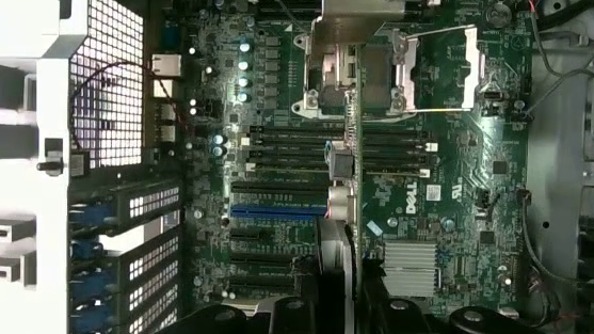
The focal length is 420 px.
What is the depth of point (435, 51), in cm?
34.4
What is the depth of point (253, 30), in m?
0.352
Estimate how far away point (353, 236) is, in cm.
14.6
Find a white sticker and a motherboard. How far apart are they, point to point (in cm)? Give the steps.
White sticker: pixel (434, 190), depth ≈ 34.7 cm
Motherboard: pixel (444, 144), depth ≈ 34.5 cm
Difference across the image ≈ 3.9 cm
Depth difference = 34.7 − 34.5 = 0.2 cm
Straight-line distance = √(difference across the image² + depth difference²) = √(3.9² + 0.2²) = 3.9 cm
